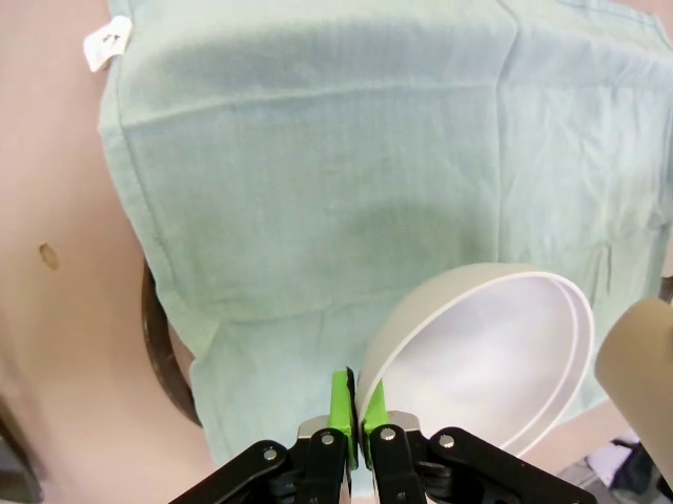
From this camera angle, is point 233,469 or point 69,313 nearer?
point 233,469

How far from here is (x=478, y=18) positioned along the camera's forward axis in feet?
0.474

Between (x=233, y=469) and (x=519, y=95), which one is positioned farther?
(x=519, y=95)

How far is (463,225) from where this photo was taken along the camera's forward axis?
0.660 ft

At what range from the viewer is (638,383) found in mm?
141

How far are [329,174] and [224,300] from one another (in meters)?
0.080

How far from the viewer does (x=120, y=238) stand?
6.97 inches

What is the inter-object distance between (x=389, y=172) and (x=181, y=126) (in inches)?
3.93

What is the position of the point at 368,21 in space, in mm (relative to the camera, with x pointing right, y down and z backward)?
(14, -99, -139)

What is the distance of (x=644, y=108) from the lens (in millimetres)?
196

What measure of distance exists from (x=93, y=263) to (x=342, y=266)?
136mm

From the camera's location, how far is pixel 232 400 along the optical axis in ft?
0.641

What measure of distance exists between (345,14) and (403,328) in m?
0.127

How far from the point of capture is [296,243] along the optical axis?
0.187m

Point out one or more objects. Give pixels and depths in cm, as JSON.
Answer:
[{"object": "mat", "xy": [347, 168], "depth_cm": 17.8}]

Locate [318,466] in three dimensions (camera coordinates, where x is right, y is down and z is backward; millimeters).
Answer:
(-4, 51, -84)

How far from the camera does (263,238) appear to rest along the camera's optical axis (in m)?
0.181

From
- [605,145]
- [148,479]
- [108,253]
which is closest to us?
[108,253]
